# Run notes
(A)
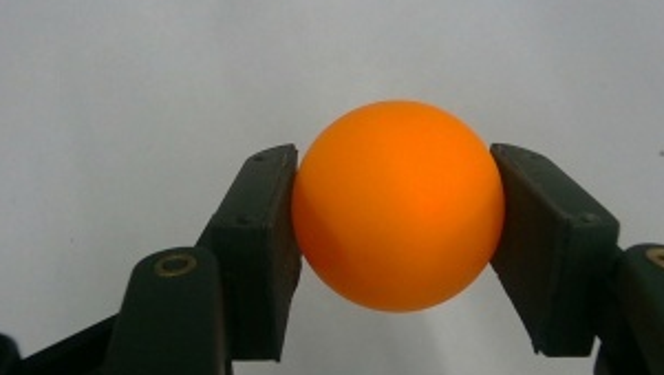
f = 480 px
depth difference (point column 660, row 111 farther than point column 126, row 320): 12 cm
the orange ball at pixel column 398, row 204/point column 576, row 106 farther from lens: point column 576, row 106
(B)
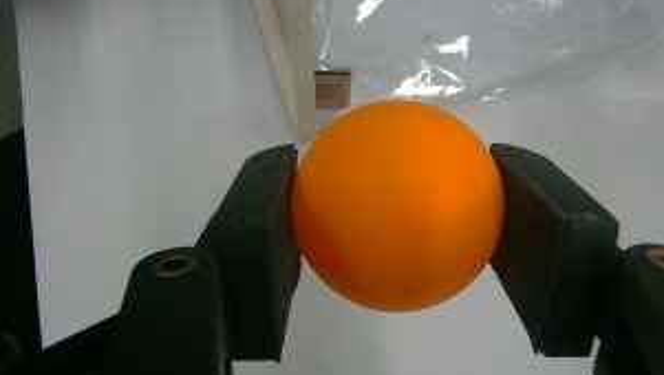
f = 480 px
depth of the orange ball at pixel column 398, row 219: 9 cm
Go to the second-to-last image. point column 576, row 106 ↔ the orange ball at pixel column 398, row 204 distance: 13 cm
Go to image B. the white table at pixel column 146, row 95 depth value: 29 cm
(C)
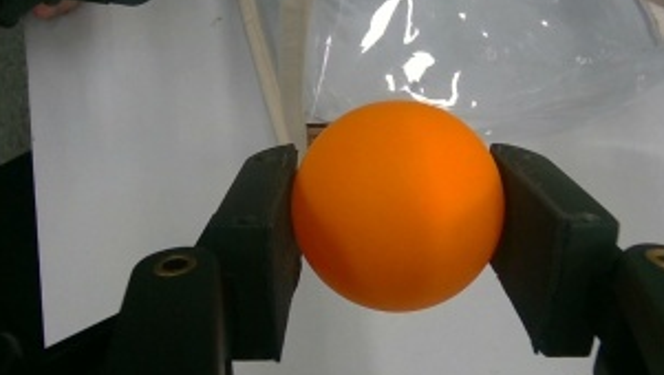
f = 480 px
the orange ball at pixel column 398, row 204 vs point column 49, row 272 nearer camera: the orange ball at pixel column 398, row 204
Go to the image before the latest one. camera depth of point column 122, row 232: 27 cm
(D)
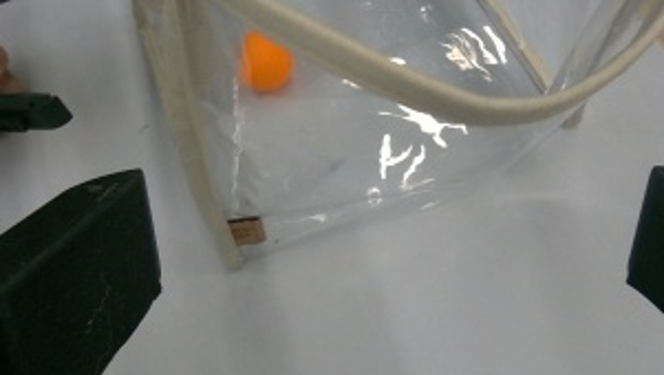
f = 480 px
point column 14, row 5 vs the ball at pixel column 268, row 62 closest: the ball at pixel column 268, row 62
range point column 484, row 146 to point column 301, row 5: 17 cm
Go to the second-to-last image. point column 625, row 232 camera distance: 26 cm
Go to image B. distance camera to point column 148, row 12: 30 cm
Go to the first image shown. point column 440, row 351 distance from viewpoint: 17 cm
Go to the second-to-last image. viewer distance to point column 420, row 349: 26 cm
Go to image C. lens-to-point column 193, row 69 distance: 32 cm
